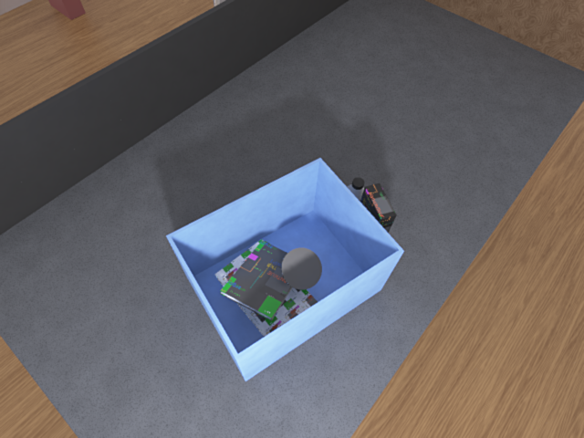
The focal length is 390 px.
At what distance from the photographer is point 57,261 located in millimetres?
1023

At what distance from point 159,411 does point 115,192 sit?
0.619 m

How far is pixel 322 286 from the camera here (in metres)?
1.002

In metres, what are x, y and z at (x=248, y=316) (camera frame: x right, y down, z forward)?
(-0.101, 0.227, 0.915)

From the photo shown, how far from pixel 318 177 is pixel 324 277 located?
10.23 inches

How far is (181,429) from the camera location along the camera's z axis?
2.717 ft

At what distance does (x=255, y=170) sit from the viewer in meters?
1.199

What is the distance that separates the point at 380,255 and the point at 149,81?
0.824m

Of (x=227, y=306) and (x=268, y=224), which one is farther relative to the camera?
(x=268, y=224)

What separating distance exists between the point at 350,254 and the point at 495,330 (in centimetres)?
114.8

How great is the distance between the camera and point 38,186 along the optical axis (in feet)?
3.487

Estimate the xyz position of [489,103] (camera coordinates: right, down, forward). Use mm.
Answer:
(699, -409, 1385)

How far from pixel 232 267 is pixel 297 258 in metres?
0.171

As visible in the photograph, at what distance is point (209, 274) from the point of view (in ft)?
3.320

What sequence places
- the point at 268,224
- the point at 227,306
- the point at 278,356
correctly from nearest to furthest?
the point at 278,356
the point at 227,306
the point at 268,224

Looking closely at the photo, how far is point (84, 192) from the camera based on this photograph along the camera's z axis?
3.740ft

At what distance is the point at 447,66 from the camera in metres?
1.488

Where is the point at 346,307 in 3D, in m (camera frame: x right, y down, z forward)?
(0.126, 0.205, 0.909)

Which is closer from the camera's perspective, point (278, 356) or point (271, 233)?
point (278, 356)

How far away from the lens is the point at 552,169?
230.0 centimetres

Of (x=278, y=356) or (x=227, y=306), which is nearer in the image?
(x=278, y=356)

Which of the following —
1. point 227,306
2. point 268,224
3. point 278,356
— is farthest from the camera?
point 268,224

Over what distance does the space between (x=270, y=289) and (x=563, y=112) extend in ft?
4.046
